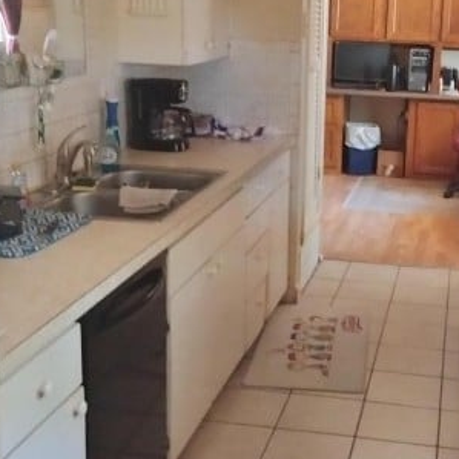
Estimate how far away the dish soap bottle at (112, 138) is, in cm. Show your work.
Opposite edges: (111, 99), (110, 170)
Actual size ≈ 27.4 cm
Size in the image = sqrt((111 - 110)^2 + (170 - 99)^2) = 71 px
Focal length ≈ 870 px
Depth = focal length * actual size / size in the image = 870 * 27.4 / 71 = 335.7 cm
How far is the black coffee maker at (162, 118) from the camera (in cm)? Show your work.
Opposite edges: (158, 77), (158, 151)
Actual size ≈ 30.8 cm
Size in the image = 151 - 77 = 74 px
Depth = focal length * actual size / size in the image = 870 * 30.8 / 74 = 362.1 cm
